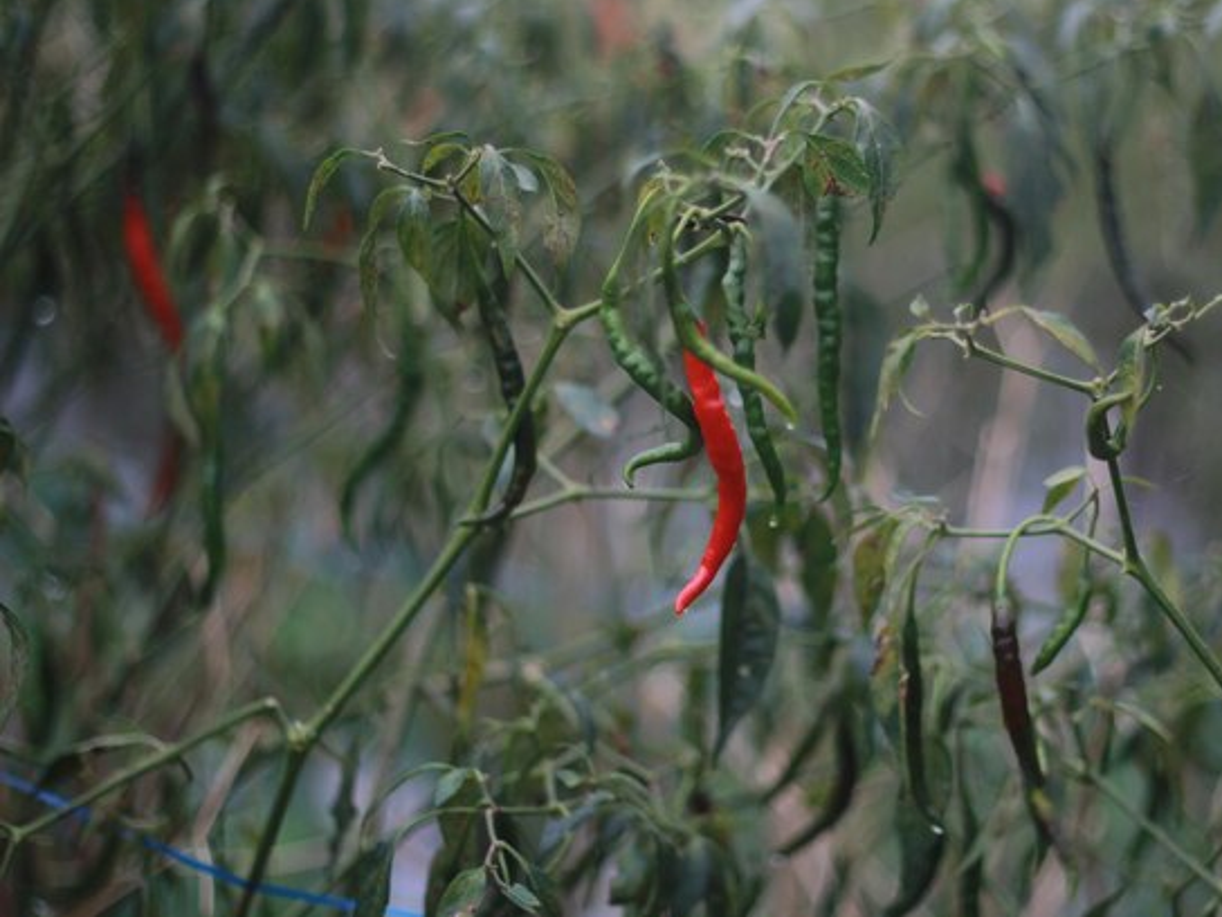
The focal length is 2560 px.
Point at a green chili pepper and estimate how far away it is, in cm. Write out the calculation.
Position in the image: (830, 336)
Edge pixels: (827, 194), (830, 495)
Size in the image = sqrt((830 - 827)^2 + (495 - 194)^2) = 301 px
Real size ≈ 11.3 cm
Depth = focal length * real size / size in the image = 2560 * 11.3 / 301 = 96.1 cm
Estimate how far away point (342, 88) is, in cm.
152.4
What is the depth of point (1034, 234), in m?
1.213
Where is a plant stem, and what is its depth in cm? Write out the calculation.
Position in the image: (151, 765)
Edge pixels: (14, 837), (275, 700)
Size in the image = sqrt((275 - 14)^2 + (837 - 700)^2) = 295 px
Real size ≈ 12.7 cm
Depth = focal length * real size / size in the image = 2560 * 12.7 / 295 = 110.2 cm
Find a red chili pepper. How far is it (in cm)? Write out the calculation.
Position in the image: (722, 468)
Edge pixels: (701, 322), (710, 583)
Size in the image = sqrt((710 - 701)^2 + (583 - 322)^2) = 261 px
Real size ≈ 9.7 cm
Depth = focal length * real size / size in the image = 2560 * 9.7 / 261 = 95.1 cm
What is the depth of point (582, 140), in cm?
153.8
